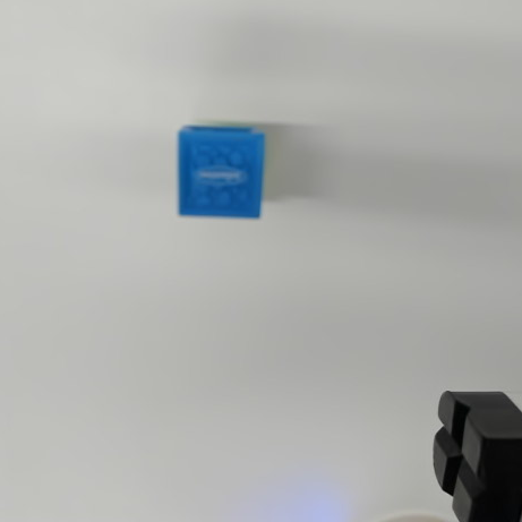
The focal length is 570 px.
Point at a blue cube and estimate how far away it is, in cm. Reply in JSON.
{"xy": [221, 159], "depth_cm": 35.7}
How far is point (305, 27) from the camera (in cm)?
43.2
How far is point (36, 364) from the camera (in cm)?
51.2
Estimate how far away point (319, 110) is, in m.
0.448
